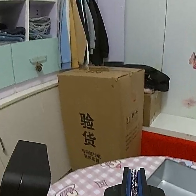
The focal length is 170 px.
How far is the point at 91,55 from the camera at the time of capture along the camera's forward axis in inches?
53.73

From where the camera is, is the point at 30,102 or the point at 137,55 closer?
the point at 30,102

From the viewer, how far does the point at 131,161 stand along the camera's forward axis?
0.416m

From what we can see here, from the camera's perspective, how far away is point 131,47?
4.827 ft

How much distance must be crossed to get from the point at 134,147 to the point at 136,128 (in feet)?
0.441

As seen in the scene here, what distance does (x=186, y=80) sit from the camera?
4.190 ft

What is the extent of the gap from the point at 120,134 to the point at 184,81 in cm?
76.3

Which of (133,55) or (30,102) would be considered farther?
(133,55)

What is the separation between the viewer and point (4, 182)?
0.247 ft

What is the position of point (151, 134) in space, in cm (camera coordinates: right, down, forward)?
(38.0, 25.8, 118.7)

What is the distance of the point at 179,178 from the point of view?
302 millimetres

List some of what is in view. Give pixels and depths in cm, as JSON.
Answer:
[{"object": "white board", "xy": [191, 128], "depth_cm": 115.8}, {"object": "tall cardboard box", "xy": [101, 114], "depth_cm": 93.6}, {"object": "wardrobe", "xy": [5, 58], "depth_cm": 87.0}]

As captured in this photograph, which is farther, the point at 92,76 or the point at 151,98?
the point at 151,98

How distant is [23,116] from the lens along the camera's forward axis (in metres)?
0.912

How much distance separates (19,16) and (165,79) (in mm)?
1111

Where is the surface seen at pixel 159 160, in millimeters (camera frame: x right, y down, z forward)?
(154, 158, 404)

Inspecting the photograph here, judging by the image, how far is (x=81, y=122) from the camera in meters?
1.046

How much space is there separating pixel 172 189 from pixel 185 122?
1090mm
